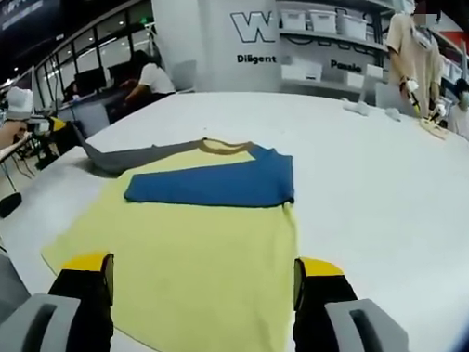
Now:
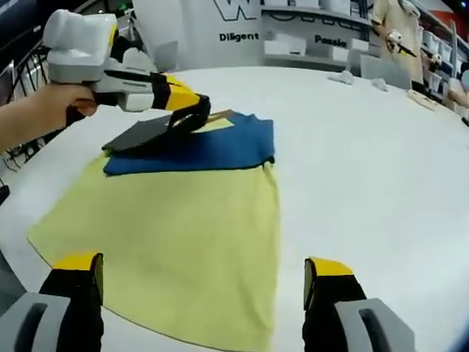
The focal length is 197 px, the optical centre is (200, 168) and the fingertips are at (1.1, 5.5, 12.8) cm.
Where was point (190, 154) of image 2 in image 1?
[210, 187]
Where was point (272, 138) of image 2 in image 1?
[292, 176]
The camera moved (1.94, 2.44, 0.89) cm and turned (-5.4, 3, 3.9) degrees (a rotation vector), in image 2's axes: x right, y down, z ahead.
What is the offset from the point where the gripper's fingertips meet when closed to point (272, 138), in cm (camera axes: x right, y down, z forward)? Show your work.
Same point in image 1: (292, 176)
Lens distortion: too large to triangulate
Depth ≈ 32.2 cm
Right of the camera ≈ 12.5 cm
Down from the camera ≈ -5.2 cm
From the fingertips = (right, down, depth) - fingertips = (12.5, -5.2, 32.2) - (1.1, 5.5, 12.8) = (11.4, -10.7, 19.4) cm
Is that point where the fingertips would close? no
